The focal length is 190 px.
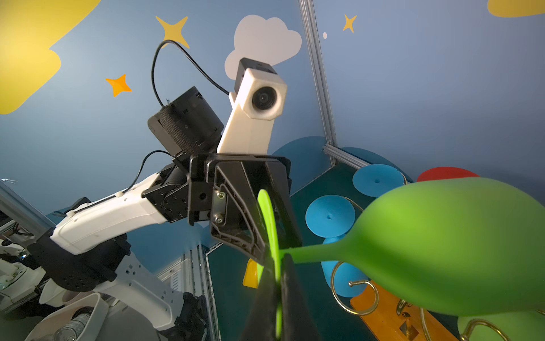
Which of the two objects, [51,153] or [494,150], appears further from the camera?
[51,153]

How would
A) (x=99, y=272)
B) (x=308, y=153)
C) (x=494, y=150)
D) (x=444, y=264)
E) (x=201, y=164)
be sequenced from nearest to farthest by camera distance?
(x=444, y=264) → (x=201, y=164) → (x=99, y=272) → (x=494, y=150) → (x=308, y=153)

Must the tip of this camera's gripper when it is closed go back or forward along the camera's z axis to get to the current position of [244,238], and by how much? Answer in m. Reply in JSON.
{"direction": "forward", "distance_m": 0.057}

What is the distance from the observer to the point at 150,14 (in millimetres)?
541

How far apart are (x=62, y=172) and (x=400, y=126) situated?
41.43 inches

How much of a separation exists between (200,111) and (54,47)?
564mm

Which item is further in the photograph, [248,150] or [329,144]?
[329,144]

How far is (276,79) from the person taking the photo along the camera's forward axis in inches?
6.70

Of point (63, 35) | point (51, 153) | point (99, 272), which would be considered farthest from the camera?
point (51, 153)

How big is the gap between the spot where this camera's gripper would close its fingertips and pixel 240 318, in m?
0.615

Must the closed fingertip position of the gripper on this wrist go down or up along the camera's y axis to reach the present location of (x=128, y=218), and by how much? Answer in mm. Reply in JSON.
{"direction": "down", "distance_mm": 33}

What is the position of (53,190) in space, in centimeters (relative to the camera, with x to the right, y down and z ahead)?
(-67.1, 8.9, 58.4)

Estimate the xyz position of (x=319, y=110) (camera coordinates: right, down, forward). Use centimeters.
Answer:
(21.2, -21.2, 88.1)

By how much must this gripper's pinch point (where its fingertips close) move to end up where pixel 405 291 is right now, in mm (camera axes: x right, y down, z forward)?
(81, 25, 23)

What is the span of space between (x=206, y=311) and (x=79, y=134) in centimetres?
63.2

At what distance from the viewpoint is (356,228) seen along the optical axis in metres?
0.133

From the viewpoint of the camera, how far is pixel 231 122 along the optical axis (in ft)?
0.585

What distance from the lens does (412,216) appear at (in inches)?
4.94

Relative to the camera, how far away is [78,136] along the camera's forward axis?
1.855ft

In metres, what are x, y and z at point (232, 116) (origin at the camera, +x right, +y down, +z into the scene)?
(-0.038, -0.038, 0.177)

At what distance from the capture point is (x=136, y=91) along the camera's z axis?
1.921 ft

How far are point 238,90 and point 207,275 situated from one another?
2.432 feet

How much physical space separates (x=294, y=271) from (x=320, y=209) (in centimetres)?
25.5

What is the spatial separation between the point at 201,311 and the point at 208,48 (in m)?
0.775

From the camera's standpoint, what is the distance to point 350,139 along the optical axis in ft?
2.831

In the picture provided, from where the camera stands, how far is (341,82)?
0.751m

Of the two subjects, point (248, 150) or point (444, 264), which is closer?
point (444, 264)
